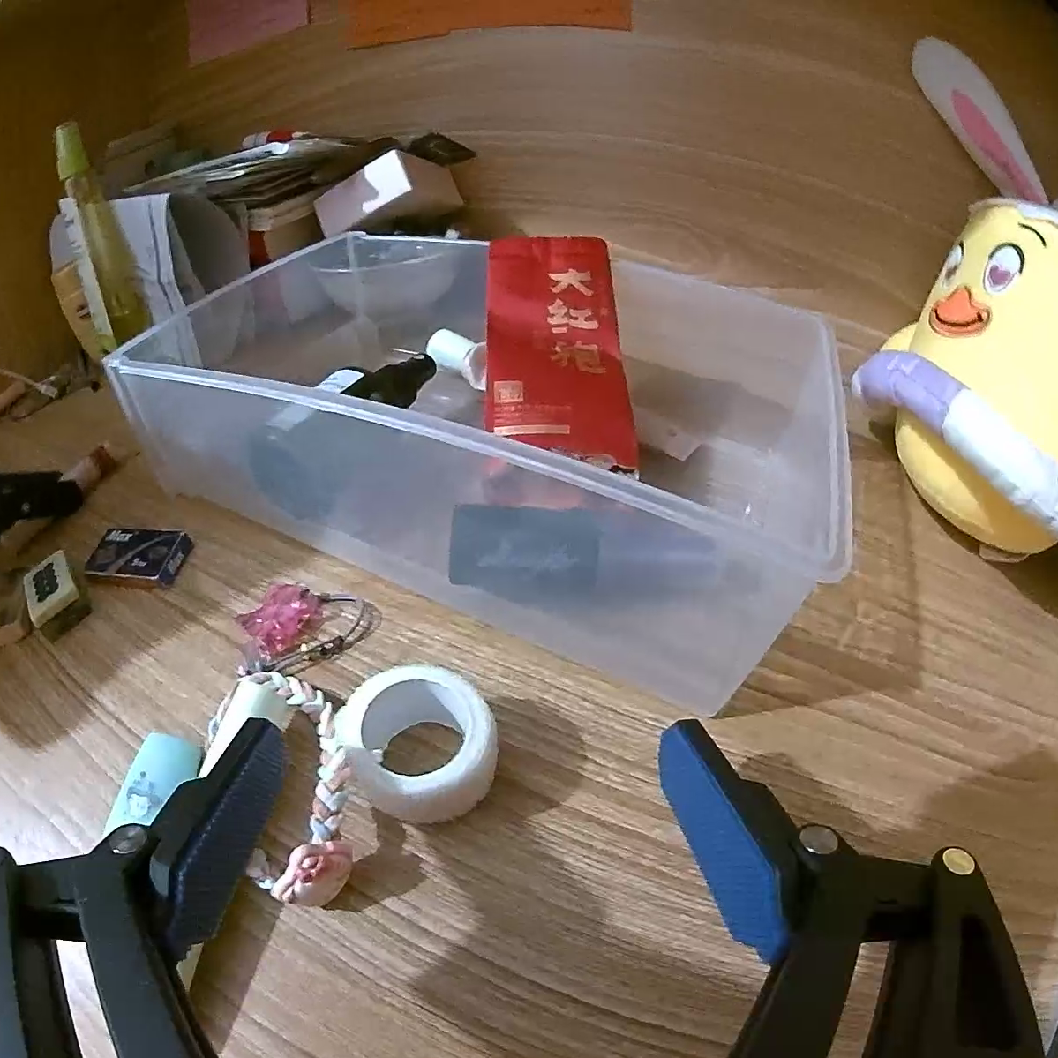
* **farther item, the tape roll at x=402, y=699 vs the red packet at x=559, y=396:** the red packet
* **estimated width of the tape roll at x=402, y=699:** 3.6 centimeters
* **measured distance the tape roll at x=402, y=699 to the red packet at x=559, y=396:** 12.3 centimeters
